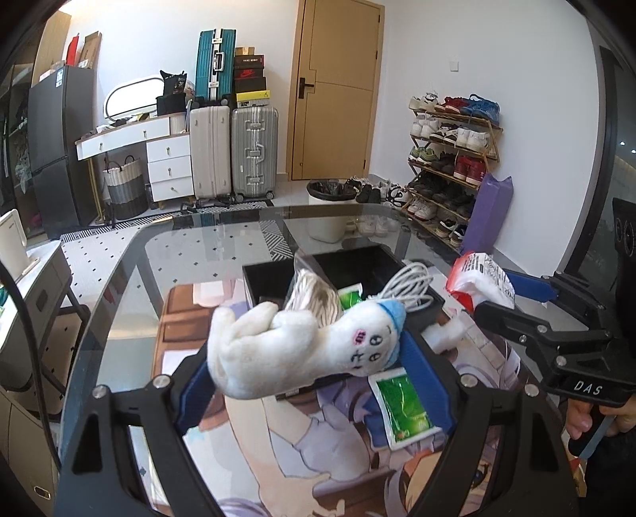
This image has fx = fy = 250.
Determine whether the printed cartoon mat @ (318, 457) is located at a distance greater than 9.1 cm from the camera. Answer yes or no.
yes
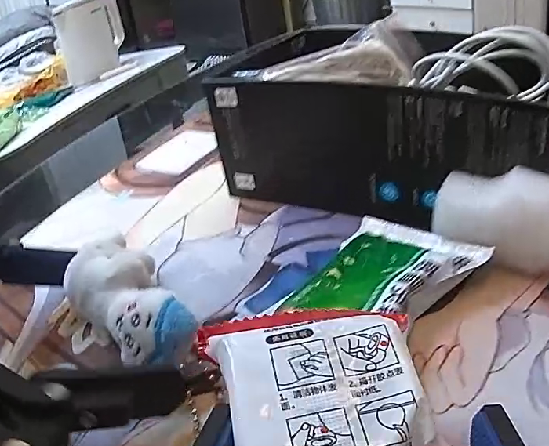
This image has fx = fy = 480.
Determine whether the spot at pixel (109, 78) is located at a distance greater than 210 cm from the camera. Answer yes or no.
no
